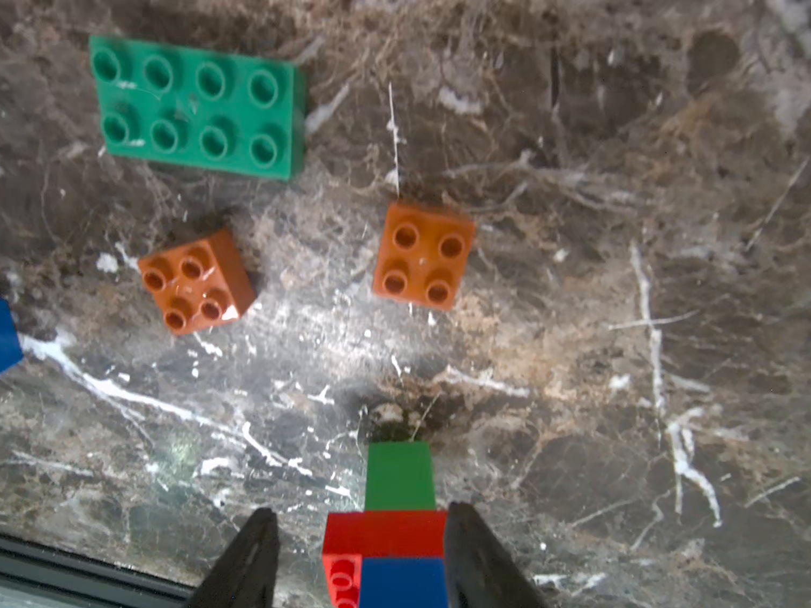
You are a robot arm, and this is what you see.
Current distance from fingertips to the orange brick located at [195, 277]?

The orange brick located at [195, 277] is 100 mm away.

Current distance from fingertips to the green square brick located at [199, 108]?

The green square brick located at [199, 108] is 128 mm away.

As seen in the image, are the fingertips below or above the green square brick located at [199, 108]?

In the image, the fingertips are below the green square brick located at [199, 108].

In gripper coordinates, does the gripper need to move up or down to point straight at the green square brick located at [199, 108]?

For pointing at the green square brick located at [199, 108], the required vertical shift in the tool frame is up.

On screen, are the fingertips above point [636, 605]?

Yes.

